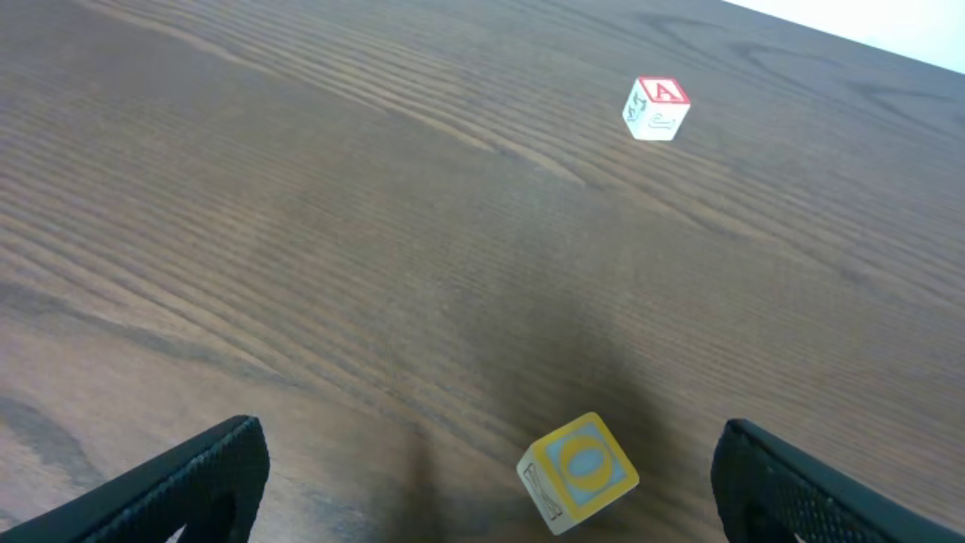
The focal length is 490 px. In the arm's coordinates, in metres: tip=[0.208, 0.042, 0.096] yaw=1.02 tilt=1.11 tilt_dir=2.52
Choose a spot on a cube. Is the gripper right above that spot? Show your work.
Cube: at (575, 468)
Spot straight below the gripper: (440, 537)
Gap right in the picture: about 0.044 m
Gap up in the picture: about 0.019 m
Picture right, in the arm's axes = (cos(yaw), sin(yaw)) = (cos(1.02), sin(1.02)) = (0.523, 0.852)
Picture up, in the arm's axes = (-sin(yaw), cos(yaw)) = (-0.852, 0.523)
Move = gap right * picture right + gap up * picture up = 0.044 * (0.523, 0.852) + 0.019 * (-0.852, 0.523) = (0.007, 0.047) m
Goal = tip + move = (0.208, 0.042) + (0.007, 0.047) = (0.215, 0.089) m
Length of the move = sqrt(0.007^2 + 0.047^2) = 0.048 m
Lined up (within 0.02 m)? 0.048 >= 0.02, so no
